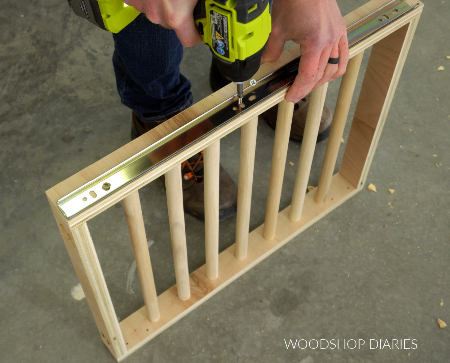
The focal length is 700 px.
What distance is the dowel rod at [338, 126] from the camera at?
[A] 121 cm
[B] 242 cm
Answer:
A
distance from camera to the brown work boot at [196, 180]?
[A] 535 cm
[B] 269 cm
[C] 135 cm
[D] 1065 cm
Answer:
C
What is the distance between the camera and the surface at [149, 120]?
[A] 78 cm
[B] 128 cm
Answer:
B
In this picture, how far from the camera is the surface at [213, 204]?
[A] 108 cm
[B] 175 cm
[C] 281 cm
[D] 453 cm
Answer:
A
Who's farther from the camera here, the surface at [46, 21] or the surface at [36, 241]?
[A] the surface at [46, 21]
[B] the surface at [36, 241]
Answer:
A
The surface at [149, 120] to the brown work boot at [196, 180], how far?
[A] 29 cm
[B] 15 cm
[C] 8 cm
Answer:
B
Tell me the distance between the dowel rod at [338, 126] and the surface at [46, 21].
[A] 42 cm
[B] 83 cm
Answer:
B
